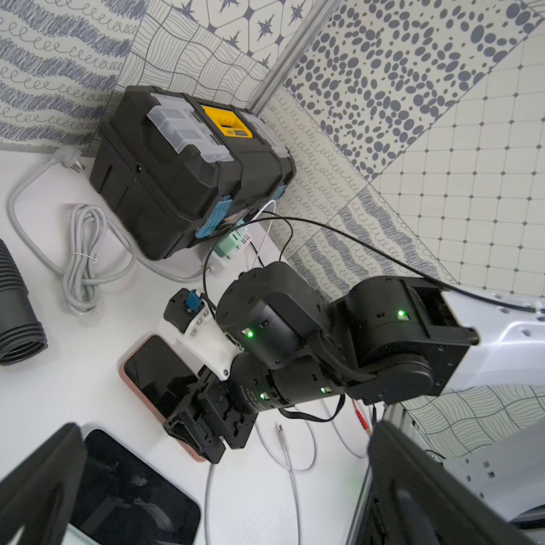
Laterally, the phone @ (158, 377) lies away from the gripper tips by 0.09 metres left.
Laterally, the toolbox @ (192, 163) lies away from the gripper tips by 0.05 metres left.
The forward offset of the phone @ (158, 377) from the gripper's fingertips along the gripper's axis is 0.22 metres.
